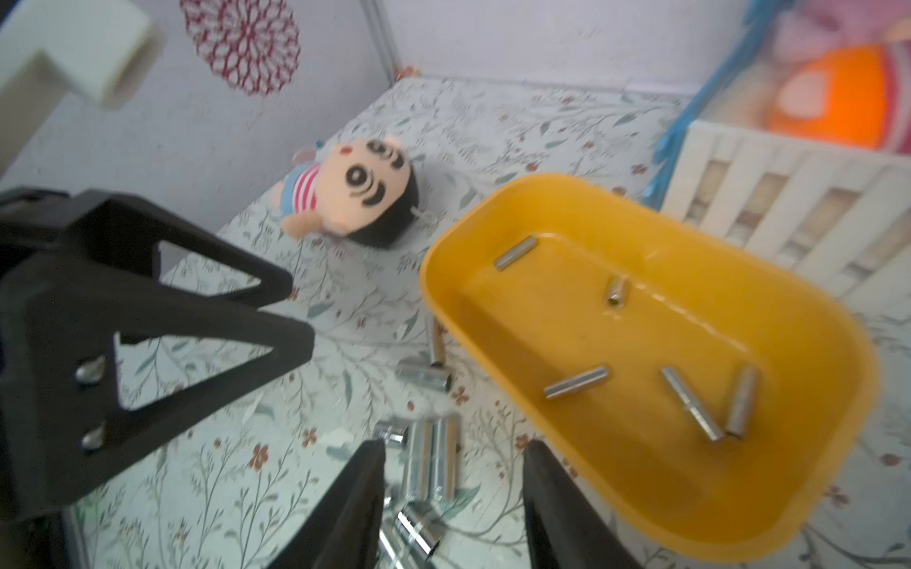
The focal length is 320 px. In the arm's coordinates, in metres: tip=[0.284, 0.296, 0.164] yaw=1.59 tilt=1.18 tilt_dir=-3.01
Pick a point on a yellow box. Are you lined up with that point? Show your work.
Yellow box: pixel (716, 311)
Spot straight below the gripper: (510, 519)
Offset right in the picture ≈ 0.163 m
Offset up in the picture ≈ 0.111 m
Picture right, in the arm's axes = (cos(yaw), sin(yaw)) = (cos(1.59), sin(1.59)) = (-0.019, 1.000)
Picture up, in the arm's axes = (-sin(yaw), cos(yaw)) = (-1.000, -0.019)
Move = offset right * picture right + offset up * picture up = 0.163 * (-0.019, 1.000) + 0.111 * (-1.000, -0.019) = (-0.114, 0.161) m
Target = tip + move = (0.284, 0.296) + (-0.114, 0.161) = (0.170, 0.457) m
Length of the move = sqrt((-0.114)^2 + 0.161^2) = 0.197 m
Lined up (within 0.02 m)? 0.197 >= 0.02, so no
